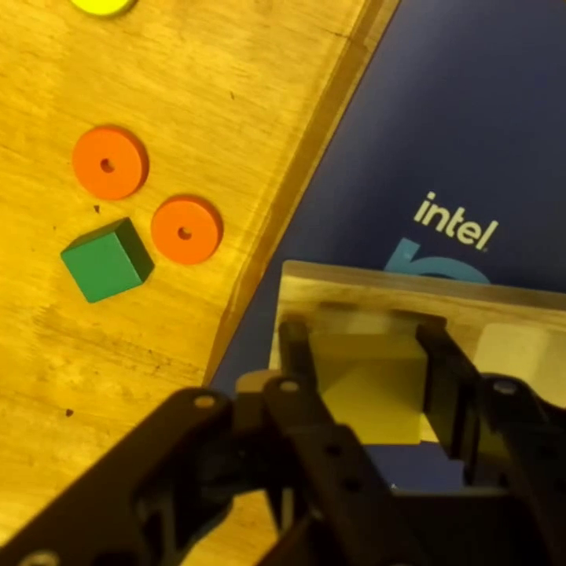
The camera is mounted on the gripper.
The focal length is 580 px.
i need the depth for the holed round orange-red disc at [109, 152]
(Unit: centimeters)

about 28.5 cm

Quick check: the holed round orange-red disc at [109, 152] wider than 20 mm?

yes

